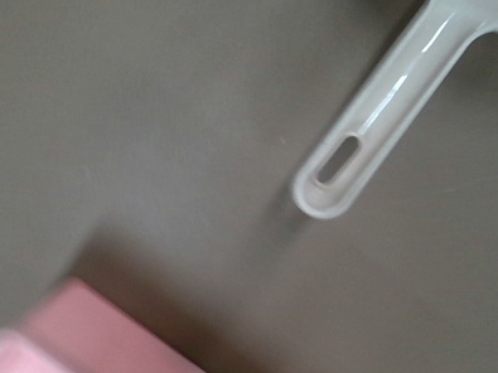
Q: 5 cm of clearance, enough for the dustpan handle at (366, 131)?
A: Yes.
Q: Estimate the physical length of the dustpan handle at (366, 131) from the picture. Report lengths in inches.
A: 5.7 in.
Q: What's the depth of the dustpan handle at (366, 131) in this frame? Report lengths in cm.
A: 29.3 cm.
